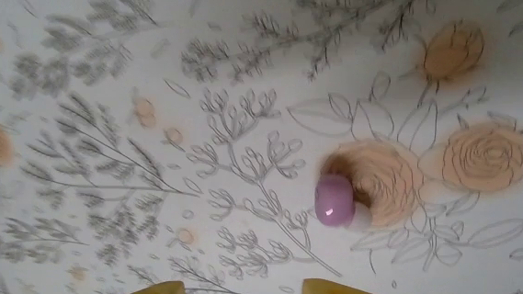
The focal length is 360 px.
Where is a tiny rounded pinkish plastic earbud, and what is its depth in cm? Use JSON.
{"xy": [335, 208], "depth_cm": 13.9}
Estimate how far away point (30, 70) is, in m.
0.192
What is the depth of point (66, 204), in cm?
21.7
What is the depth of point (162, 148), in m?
0.177
